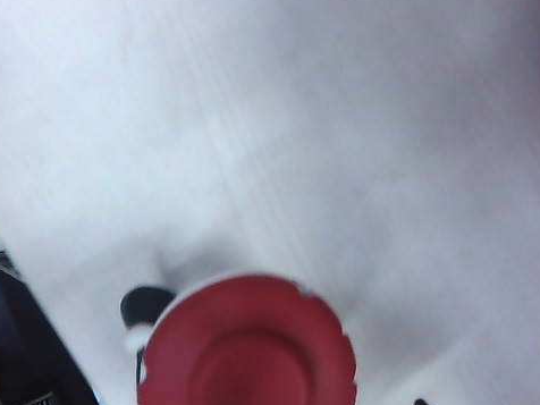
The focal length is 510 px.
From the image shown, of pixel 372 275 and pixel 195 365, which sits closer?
pixel 195 365

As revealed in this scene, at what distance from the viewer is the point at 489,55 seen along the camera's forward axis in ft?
0.77

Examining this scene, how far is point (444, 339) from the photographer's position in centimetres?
22.0

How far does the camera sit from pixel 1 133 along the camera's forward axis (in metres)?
0.22

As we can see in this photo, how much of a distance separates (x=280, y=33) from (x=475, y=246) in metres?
0.13

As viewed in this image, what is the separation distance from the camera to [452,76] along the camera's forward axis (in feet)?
0.76

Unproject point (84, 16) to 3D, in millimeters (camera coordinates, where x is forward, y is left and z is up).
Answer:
(224, 80, 80)

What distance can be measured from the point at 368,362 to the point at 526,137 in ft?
0.40

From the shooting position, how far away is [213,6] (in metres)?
0.23

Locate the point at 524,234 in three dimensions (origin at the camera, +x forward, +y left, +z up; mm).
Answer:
(227, -111, -14)

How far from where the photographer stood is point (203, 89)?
0.735 ft

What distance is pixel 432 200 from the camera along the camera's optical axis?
22.6 cm

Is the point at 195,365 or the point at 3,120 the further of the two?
the point at 3,120

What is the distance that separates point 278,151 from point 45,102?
101 millimetres

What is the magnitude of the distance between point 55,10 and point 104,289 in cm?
12.2

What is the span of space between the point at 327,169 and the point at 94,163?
3.90 inches

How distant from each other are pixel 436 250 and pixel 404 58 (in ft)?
0.28

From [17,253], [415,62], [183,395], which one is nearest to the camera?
[183,395]

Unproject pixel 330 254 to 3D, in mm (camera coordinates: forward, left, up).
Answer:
(220, -26, -22)

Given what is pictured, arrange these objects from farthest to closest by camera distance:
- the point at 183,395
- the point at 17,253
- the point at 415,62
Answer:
1. the point at 415,62
2. the point at 17,253
3. the point at 183,395

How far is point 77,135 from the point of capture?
0.22 m

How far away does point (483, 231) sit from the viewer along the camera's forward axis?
0.742 feet
